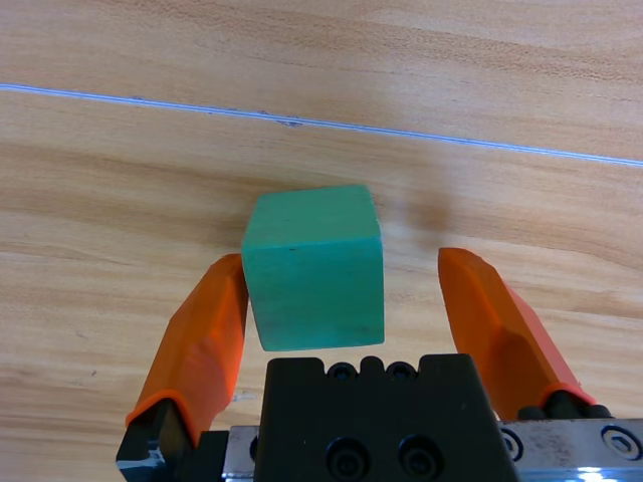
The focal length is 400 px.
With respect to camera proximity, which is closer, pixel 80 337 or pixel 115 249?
pixel 115 249

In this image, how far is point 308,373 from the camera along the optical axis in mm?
77

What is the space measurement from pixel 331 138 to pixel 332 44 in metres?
0.029

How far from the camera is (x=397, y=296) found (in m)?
0.168

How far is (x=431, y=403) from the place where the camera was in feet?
0.224

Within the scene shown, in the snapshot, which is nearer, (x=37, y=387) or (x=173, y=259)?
(x=173, y=259)

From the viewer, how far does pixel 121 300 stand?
17.1cm

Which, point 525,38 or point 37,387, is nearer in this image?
point 525,38

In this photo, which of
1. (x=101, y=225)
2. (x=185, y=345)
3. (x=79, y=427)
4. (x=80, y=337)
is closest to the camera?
(x=185, y=345)

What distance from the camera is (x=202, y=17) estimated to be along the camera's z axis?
0.389 ft

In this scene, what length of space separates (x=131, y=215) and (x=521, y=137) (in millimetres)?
145

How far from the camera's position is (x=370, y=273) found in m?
0.111

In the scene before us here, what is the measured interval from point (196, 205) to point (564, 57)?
0.133 meters

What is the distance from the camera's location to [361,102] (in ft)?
0.427

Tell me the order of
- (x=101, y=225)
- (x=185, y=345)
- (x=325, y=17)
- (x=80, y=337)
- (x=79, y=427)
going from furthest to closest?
(x=79, y=427) > (x=80, y=337) > (x=101, y=225) > (x=325, y=17) > (x=185, y=345)

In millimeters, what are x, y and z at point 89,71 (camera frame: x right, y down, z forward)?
(-74, -56, 126)

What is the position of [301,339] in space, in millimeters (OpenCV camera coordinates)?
(-6, 30, 123)

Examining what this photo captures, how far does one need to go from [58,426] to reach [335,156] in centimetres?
20.9

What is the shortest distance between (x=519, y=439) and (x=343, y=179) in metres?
0.098

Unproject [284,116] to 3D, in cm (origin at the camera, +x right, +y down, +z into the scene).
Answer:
(-1.2, -4.3, 13.2)

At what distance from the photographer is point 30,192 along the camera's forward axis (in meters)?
0.146

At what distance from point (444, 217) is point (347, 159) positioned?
0.144 ft

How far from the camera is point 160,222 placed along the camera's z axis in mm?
152
